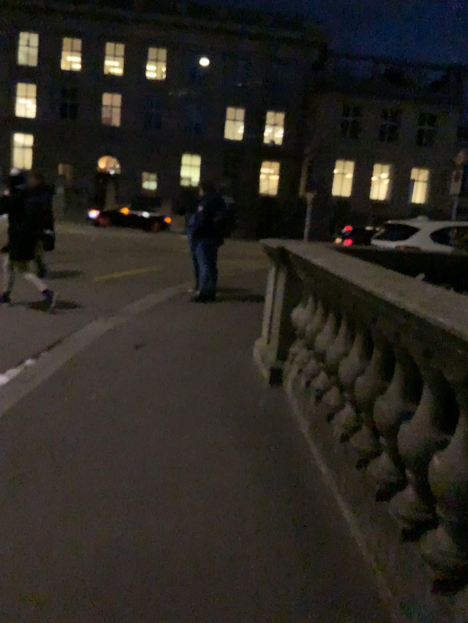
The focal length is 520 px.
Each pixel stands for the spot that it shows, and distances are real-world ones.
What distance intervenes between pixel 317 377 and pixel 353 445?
0.72m

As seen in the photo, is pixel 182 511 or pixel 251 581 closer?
pixel 251 581

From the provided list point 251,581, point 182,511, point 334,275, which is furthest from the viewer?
point 334,275

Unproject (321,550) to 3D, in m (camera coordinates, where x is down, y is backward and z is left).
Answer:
(0.98, -2.08, -0.35)

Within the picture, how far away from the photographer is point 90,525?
6.98ft

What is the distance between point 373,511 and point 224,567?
62 cm

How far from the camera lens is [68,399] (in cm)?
343

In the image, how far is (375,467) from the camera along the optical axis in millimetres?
2152

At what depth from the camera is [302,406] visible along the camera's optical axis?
327 centimetres

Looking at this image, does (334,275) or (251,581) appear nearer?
(251,581)

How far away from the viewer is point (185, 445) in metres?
2.88

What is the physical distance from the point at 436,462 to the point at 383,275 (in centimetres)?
85

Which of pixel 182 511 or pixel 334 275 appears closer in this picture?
pixel 182 511

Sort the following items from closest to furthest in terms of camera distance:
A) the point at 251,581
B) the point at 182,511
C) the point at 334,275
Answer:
the point at 251,581 → the point at 182,511 → the point at 334,275

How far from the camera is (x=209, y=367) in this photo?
4.29 m

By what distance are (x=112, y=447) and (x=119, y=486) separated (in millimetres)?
396

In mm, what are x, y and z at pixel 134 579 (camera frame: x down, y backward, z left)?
(972, -1849, 350)

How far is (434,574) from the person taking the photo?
1625 millimetres

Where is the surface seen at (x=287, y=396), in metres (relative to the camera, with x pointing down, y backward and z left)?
(0.64, -3.66, -0.38)

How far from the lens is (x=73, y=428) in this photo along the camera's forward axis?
2.99m

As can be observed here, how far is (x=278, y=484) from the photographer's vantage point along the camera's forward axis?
8.37 ft

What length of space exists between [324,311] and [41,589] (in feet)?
6.54

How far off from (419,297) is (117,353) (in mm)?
3178
